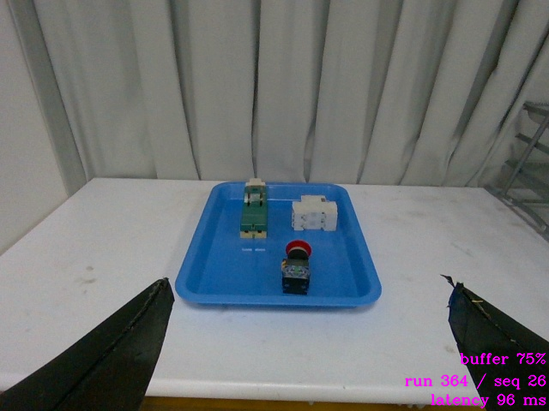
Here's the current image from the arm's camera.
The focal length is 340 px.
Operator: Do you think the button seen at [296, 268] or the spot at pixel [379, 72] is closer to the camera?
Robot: the button seen at [296, 268]
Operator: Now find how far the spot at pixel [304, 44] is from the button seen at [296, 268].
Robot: 39.0 cm
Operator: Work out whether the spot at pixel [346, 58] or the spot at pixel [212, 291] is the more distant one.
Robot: the spot at pixel [346, 58]
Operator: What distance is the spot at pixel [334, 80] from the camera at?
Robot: 62.7 cm
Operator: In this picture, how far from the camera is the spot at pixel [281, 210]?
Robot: 64.9 cm
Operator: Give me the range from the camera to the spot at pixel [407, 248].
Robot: 55.8 cm
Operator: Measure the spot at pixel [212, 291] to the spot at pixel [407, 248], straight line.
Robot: 32.0 cm
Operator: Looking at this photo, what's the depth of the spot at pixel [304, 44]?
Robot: 59.1 cm
